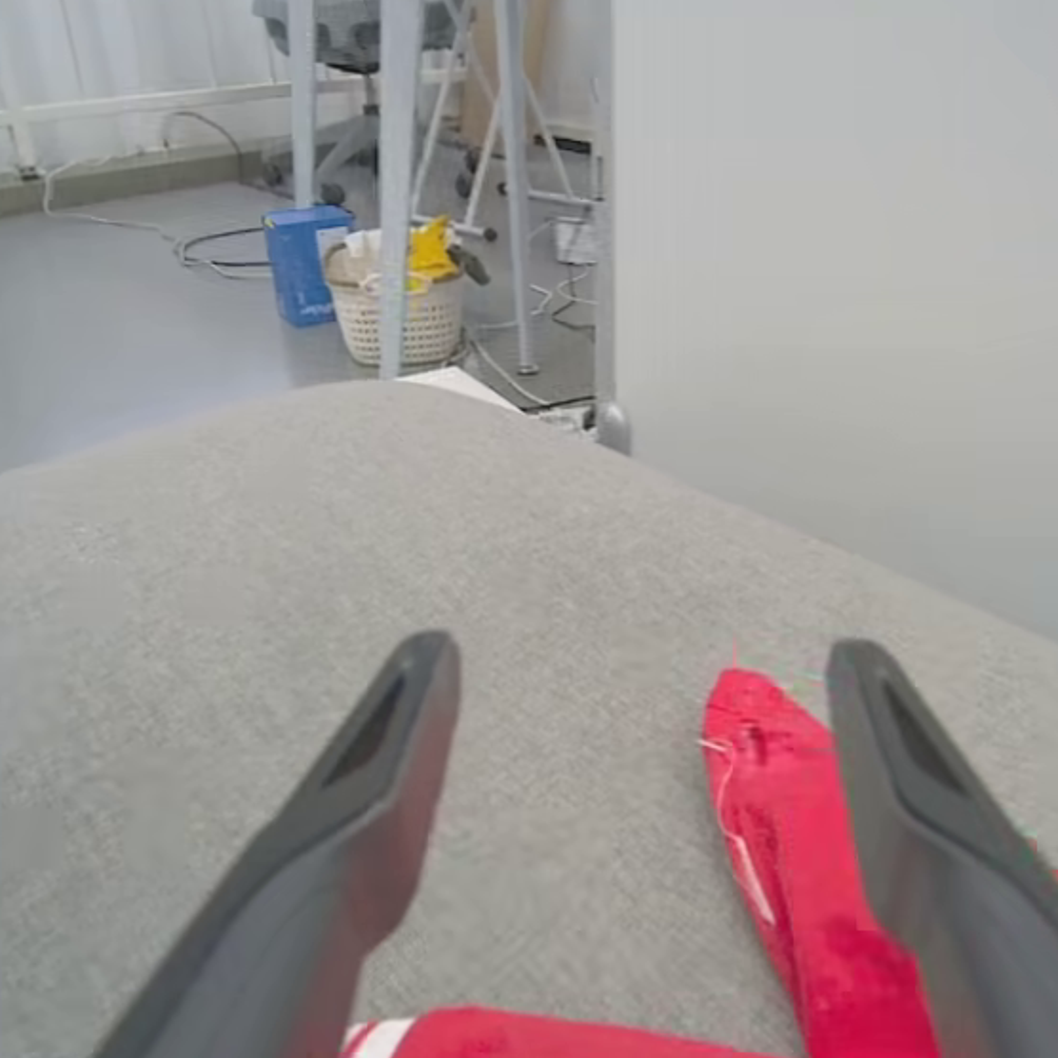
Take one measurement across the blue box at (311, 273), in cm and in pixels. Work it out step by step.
True span ≈ 21.1 cm
Endpoints: (308, 208), (315, 324)
Apparent span = sqrt((315 - 308)^2 + (324 - 208)^2) = 116 px
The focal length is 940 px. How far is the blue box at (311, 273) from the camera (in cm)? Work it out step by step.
Distance = focal length * true span / apparent span = 940 * 21.1 / 116 = 171.0 cm
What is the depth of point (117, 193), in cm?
287.0
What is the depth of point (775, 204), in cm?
64.9
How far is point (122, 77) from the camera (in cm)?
271.5
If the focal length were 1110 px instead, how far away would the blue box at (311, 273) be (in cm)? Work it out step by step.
Distance = focal length * true span / apparent span = 1110 * 21.1 / 116 = 201.9 cm
